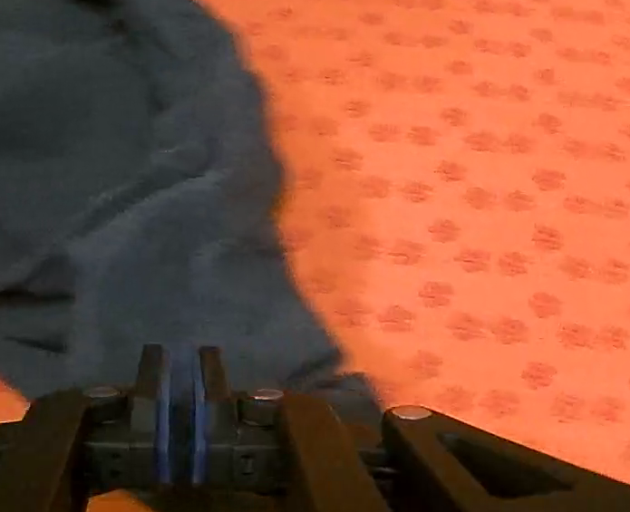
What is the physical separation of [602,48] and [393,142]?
0.133m

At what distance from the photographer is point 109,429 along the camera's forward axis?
9.5 centimetres

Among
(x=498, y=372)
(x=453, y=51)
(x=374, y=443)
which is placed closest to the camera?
(x=374, y=443)

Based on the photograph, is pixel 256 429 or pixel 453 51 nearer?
pixel 256 429

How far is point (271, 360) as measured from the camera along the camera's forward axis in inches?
8.47

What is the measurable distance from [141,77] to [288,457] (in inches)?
10.24

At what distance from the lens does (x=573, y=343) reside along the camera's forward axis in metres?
0.261

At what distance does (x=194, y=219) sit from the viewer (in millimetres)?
231

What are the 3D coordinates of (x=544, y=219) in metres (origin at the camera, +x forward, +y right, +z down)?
(0.286, 0.102, -0.014)

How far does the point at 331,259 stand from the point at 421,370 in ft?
0.198

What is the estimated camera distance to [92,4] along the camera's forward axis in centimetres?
32.3

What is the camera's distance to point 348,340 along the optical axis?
0.265m

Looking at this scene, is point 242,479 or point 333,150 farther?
point 333,150

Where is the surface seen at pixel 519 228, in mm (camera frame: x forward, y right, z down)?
(285, 90, -10)

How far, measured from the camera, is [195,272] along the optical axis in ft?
0.739

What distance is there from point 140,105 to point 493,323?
185 mm

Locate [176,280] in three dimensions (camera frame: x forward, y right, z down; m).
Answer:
(0.223, -0.046, 0.008)

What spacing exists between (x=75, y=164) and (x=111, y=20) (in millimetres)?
87

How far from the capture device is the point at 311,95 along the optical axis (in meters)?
0.322

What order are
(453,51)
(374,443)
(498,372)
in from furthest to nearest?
(453,51) → (498,372) → (374,443)

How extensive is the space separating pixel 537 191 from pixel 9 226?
23.6 cm

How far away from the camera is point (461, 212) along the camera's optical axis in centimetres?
29.0

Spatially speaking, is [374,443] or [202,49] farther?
[202,49]
